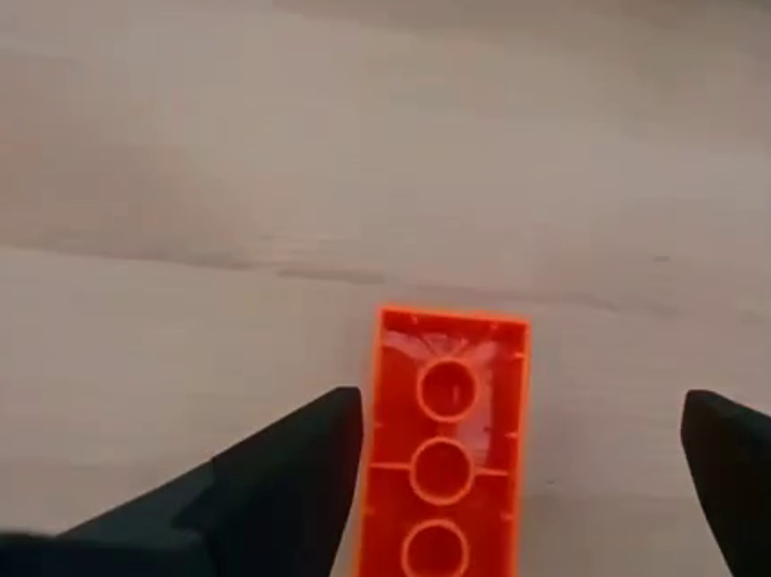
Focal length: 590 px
Q1. The distance from the gripper fingertips to the orange block at <445, 453> is what?
A) 4.4 centimetres B) 2.8 centimetres C) 7.0 centimetres D) 1.8 centimetres
A1. D) 1.8 centimetres

